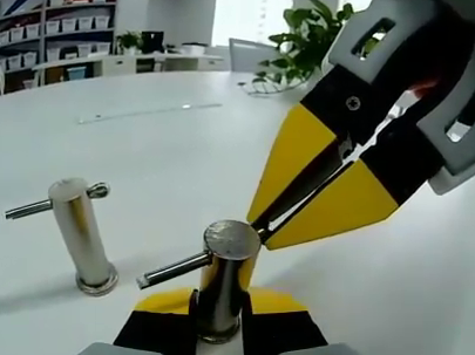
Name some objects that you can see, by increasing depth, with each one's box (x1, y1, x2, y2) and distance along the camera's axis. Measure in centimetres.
1. gray office chair: [229, 39, 279, 73], 126.9 cm
2. green potted plant: [116, 32, 142, 55], 269.6 cm
3. white storage bin: [26, 23, 40, 39], 303.3 cm
4. black computer monitor: [142, 32, 164, 54], 310.0 cm
5. white storage bin: [46, 20, 61, 35], 320.1 cm
6. white storage bin: [22, 52, 38, 68], 325.0 cm
7. white storage bin: [77, 16, 94, 30], 353.5 cm
8. white storage bin: [77, 43, 93, 57], 376.4 cm
9. white storage bin: [95, 42, 111, 55], 393.9 cm

